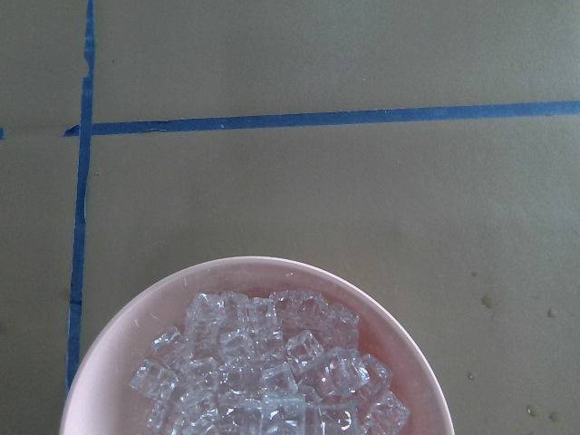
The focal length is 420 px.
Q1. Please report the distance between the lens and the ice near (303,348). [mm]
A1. about 266mm

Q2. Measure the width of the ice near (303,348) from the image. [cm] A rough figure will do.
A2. about 2cm

